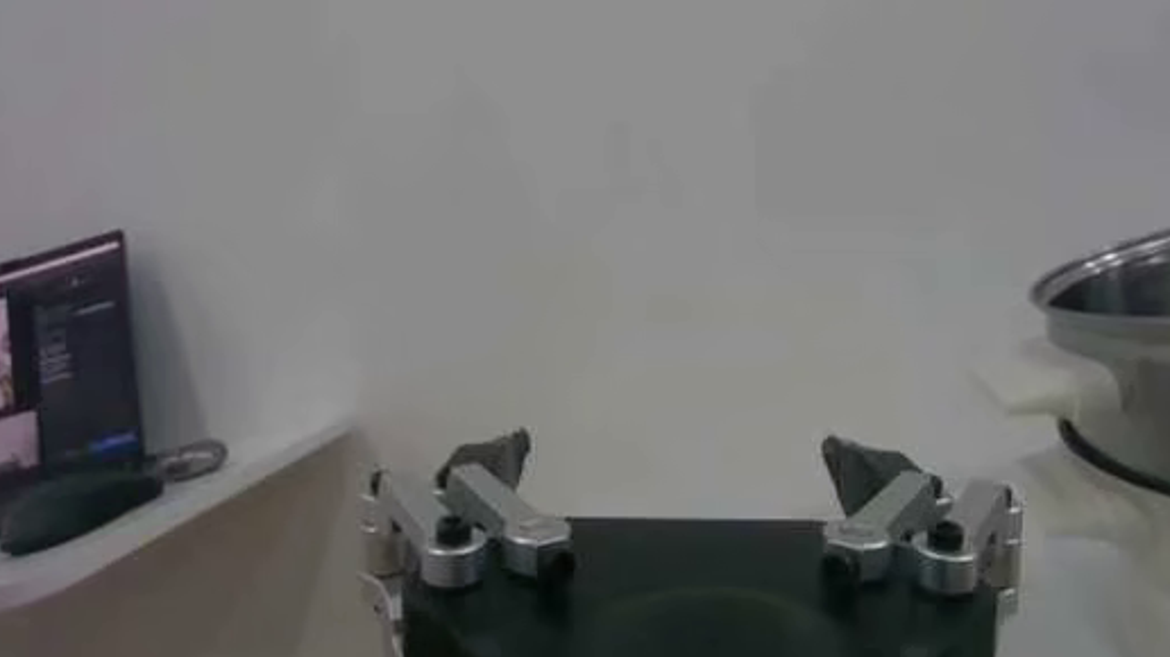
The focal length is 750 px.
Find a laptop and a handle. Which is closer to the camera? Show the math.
Laptop: pixel (28, 370), depth ≈ 79.6 cm
Handle: pixel (1037, 377), depth ≈ 33.8 cm
Comparison: 33.8 < 79.6
Closer to the camera: handle
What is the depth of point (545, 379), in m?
0.746
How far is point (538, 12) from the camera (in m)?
0.709
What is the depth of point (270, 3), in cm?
75.2
